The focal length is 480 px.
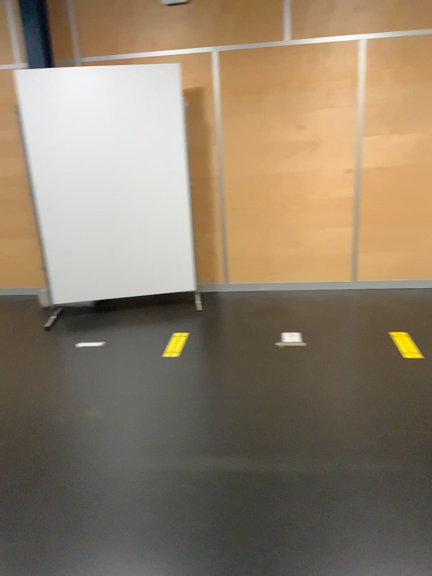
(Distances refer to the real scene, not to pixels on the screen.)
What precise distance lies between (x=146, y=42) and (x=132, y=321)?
2283 millimetres

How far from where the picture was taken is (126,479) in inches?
82.6

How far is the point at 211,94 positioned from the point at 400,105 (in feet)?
5.03

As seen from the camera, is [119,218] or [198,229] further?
[198,229]

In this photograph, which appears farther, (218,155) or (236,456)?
(218,155)

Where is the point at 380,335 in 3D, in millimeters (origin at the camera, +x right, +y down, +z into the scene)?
(1152, 374, 3340)

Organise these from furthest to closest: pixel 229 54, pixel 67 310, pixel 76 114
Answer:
pixel 67 310
pixel 229 54
pixel 76 114

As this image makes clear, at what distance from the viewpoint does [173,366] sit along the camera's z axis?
122 inches

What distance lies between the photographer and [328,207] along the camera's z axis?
13.6ft

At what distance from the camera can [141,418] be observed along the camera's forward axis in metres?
2.54

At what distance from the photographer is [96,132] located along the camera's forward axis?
3.66m

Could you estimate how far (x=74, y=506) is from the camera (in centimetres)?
197

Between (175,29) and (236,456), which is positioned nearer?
(236,456)

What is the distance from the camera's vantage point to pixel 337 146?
13.1 feet

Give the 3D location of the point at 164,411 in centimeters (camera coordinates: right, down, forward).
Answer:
(-28, 71, 260)

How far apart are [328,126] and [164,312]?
2063 millimetres

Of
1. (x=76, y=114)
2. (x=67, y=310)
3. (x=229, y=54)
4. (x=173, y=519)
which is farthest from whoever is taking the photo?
(x=67, y=310)

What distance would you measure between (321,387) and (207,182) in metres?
2.21

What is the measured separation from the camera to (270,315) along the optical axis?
3.84m

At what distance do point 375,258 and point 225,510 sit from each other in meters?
2.96

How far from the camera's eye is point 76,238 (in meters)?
3.87

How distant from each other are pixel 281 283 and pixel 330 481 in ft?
8.35

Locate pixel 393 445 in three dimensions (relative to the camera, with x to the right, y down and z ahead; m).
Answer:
(0.83, 0.76, 2.22)
